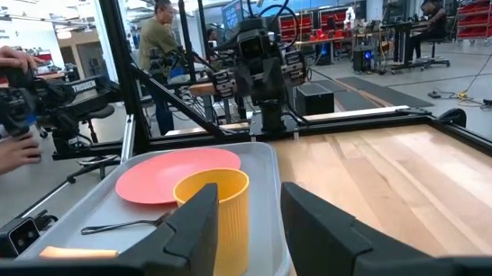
finger alignment to the dark spoon at (x=87, y=230) = left: 22 cm / down: 22 cm
fingertips → the orange-yellow cup at (x=230, y=178) = 22 cm
fingertips to the dark spoon at (x=87, y=230) along approach axis = 27 cm
